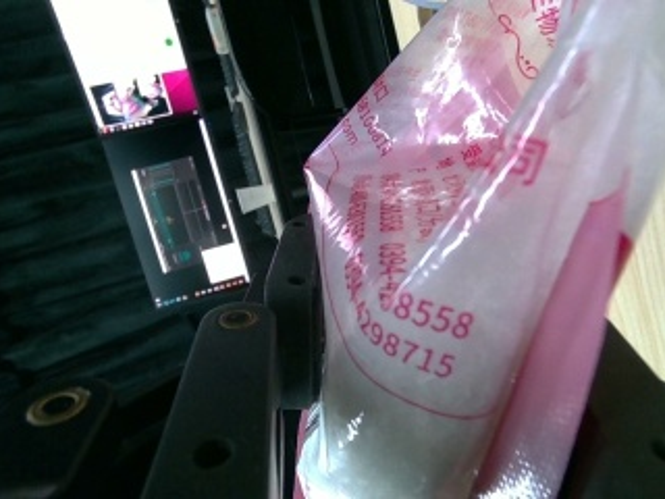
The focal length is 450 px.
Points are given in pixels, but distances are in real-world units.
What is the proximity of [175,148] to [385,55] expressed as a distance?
3.452ft

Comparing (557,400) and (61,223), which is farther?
(61,223)

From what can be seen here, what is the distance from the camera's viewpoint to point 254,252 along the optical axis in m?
1.937

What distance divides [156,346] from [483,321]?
2554 mm

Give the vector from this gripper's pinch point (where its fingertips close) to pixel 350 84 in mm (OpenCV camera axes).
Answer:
(36, -470, 1163)

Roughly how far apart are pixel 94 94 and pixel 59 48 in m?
0.572

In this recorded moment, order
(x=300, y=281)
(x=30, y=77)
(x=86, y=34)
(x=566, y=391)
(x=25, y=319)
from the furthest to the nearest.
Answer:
1. (x=25, y=319)
2. (x=30, y=77)
3. (x=86, y=34)
4. (x=300, y=281)
5. (x=566, y=391)

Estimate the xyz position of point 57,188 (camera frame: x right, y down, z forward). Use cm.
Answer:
(-130.5, -29.2, 219.2)

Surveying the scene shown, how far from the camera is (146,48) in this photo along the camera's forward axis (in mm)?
1731

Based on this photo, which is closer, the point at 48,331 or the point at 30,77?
the point at 30,77

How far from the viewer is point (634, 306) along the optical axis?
284mm

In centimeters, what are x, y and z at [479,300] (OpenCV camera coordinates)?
(2.0, 0.7, 6.2)

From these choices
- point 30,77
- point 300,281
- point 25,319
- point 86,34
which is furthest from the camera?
point 25,319

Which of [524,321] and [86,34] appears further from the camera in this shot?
[86,34]

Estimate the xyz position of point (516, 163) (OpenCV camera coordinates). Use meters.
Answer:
(0.025, -0.012, 0.060)

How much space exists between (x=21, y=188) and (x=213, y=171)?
1026 millimetres

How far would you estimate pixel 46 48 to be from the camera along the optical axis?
2.073 m

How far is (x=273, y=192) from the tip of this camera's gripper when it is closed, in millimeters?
1344

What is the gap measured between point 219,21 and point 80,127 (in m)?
1.283

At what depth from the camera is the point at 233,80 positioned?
4.968 ft

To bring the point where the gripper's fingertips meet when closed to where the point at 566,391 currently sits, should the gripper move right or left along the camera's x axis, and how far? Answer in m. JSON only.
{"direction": "right", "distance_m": 0.016}

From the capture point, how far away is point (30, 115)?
6.949 ft

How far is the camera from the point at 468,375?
0.207 ft

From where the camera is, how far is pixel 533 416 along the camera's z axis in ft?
0.201

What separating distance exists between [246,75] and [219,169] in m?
0.772

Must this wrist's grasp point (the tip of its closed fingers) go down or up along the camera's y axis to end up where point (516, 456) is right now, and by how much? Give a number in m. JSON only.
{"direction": "down", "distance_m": 0.027}

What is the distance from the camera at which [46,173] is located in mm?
2174
